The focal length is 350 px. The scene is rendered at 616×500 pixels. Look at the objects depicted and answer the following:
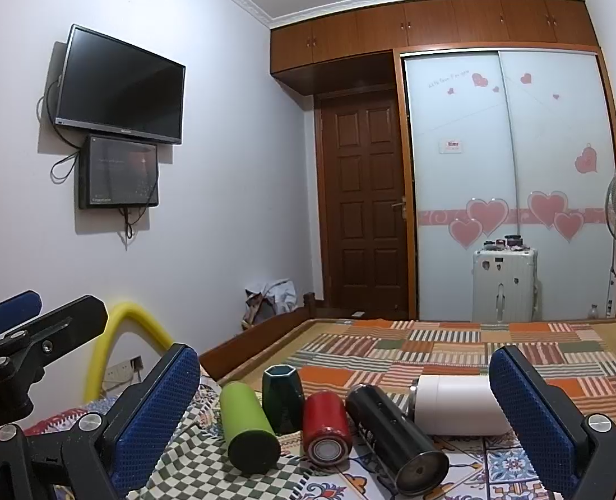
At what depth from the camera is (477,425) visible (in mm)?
349

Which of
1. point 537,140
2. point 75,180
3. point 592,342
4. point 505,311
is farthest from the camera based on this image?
point 537,140

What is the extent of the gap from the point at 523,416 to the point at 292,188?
285.3 centimetres

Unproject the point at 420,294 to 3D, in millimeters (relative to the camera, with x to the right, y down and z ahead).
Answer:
(764, 303, 2262)

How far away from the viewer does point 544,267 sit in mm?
1861

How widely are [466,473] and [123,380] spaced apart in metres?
1.446

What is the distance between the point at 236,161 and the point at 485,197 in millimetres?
1627

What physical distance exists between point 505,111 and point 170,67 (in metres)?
2.025

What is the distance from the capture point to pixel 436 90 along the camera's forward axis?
2066mm

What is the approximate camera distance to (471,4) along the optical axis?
180.8cm

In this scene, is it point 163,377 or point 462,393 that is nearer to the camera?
point 163,377

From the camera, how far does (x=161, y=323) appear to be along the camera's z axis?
1553 millimetres

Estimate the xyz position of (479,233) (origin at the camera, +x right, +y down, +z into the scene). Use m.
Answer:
(1.107, -0.108, 2.052)

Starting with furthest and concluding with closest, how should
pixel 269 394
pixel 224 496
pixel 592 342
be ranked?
pixel 592 342 > pixel 269 394 > pixel 224 496

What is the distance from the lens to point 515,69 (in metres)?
1.787

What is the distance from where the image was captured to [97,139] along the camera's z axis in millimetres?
1140

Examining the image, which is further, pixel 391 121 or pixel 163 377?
pixel 391 121

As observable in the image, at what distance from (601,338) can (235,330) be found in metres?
1.965

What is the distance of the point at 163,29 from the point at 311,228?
7.042 feet

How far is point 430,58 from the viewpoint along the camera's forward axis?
2048 mm

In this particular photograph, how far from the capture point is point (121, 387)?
128.1cm

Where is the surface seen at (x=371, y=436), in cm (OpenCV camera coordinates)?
(6.9, 21.5, 35.2)

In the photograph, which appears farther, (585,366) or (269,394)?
(585,366)
